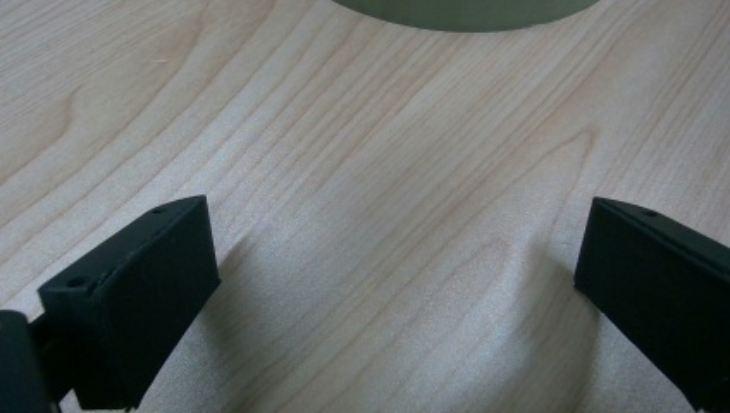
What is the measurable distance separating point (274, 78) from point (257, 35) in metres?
0.02

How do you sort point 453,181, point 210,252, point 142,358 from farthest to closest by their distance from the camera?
point 453,181, point 210,252, point 142,358

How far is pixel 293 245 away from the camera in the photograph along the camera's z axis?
0.329 feet

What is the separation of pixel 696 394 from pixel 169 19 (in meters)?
0.17

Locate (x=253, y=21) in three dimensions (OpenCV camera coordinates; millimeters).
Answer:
(-40, -67, 134)

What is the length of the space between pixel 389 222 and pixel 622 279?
54mm

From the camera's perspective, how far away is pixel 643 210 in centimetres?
7.2

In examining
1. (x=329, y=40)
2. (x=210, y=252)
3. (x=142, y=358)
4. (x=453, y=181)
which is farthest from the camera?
(x=329, y=40)

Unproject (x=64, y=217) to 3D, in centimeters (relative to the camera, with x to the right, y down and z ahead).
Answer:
(-8.4, 0.3, 10.3)

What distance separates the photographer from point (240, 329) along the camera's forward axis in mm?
92

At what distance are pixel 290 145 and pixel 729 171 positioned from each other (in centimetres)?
13.1

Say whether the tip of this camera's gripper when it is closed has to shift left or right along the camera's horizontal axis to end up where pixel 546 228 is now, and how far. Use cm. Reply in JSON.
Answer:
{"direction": "right", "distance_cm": 4.0}

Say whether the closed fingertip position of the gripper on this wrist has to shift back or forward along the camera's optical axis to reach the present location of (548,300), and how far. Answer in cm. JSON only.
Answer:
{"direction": "back", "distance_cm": 1.9}

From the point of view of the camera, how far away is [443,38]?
0.430 feet

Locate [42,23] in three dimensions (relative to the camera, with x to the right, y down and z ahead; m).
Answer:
(-0.116, -0.066, 0.134)

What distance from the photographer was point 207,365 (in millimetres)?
88

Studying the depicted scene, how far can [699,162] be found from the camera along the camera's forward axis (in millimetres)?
111

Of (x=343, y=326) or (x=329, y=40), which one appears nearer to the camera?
(x=343, y=326)

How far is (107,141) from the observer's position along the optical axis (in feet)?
0.37

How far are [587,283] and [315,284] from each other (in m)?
0.07

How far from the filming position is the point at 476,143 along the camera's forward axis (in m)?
0.11

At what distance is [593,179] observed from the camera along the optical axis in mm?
109

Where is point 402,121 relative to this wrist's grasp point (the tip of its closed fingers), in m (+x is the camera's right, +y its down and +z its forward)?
(0.002, -0.034, 0.003)

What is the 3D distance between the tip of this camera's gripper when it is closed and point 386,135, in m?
0.03

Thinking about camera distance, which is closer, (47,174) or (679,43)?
(47,174)

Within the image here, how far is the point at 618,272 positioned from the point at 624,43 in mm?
102

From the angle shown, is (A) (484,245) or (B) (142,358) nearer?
(B) (142,358)
